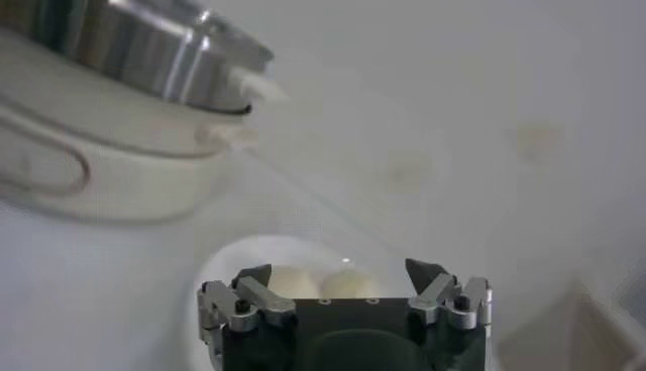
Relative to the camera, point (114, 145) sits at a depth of 12.5 inches.
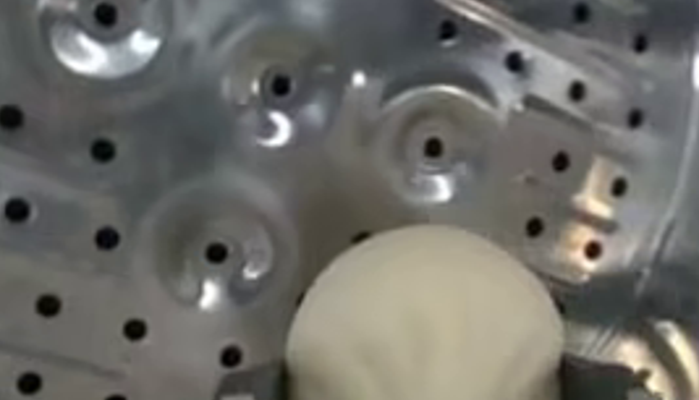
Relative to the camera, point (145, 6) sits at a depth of 9.2 inches.
